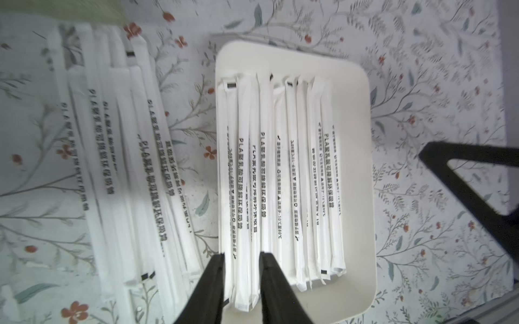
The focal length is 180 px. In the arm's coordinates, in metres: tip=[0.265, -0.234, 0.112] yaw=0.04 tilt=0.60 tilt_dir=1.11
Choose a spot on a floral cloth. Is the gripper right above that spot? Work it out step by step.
Floral cloth: at (424, 46)
Going straight down, the gripper lands at: (218, 218)
Gap right in the image ~ 0.346 m
Gap up in the image ~ 0.238 m
Image right, in the arm's axes = (cos(yaw), sin(yaw)) = (cos(0.04), sin(0.04)) = (0.999, 0.040)
Image up, in the arm's axes = (-sin(yaw), cos(yaw)) = (-0.040, 0.999)
Move = gap right * image right + gap up * image up = 0.346 * (0.999, 0.040) + 0.238 * (-0.040, 0.999) = (0.336, 0.252) m
Target = tip + move = (0.265, -0.234) + (0.336, 0.252) = (0.601, 0.018) m
Length of the move = sqrt(0.336**2 + 0.252**2) = 0.420 m
Lined up (within 0.02 m)? 0.420 >= 0.02, so no
